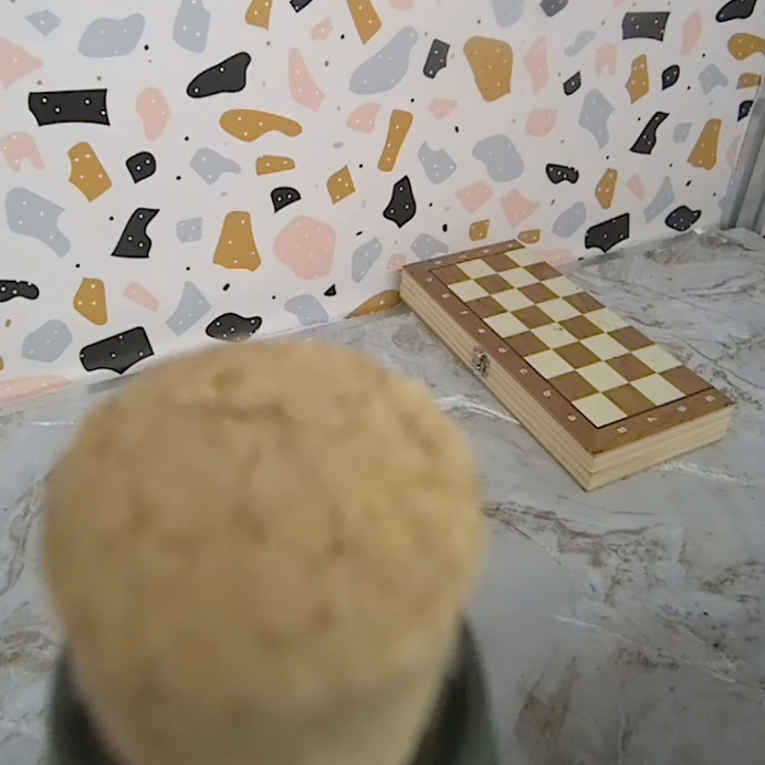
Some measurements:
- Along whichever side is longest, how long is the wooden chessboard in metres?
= 0.240
